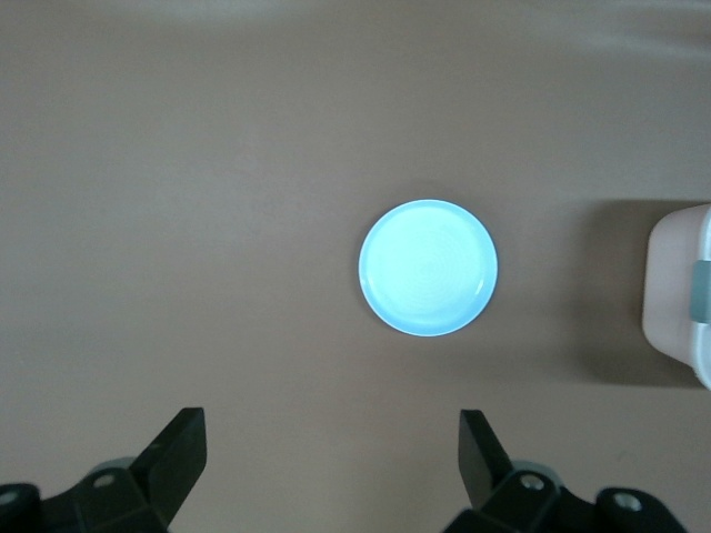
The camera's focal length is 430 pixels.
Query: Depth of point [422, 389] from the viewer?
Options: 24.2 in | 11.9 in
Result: 24.2 in
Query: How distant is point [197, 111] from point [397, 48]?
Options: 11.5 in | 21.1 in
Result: 11.5 in
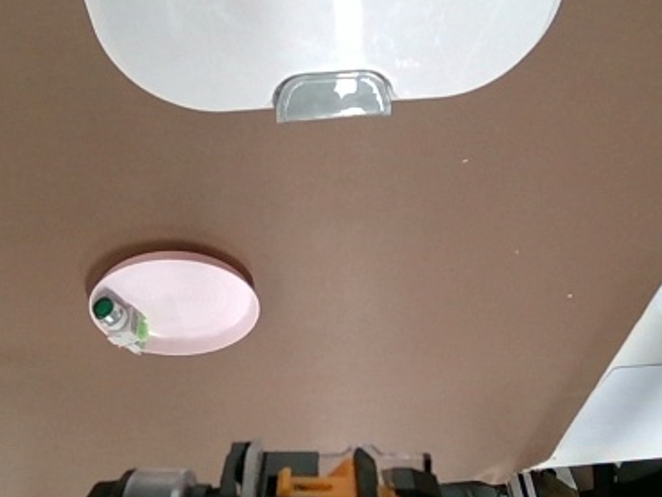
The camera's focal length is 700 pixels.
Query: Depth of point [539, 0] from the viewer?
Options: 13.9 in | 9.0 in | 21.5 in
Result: 13.9 in
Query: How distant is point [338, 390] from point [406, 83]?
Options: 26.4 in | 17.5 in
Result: 26.4 in
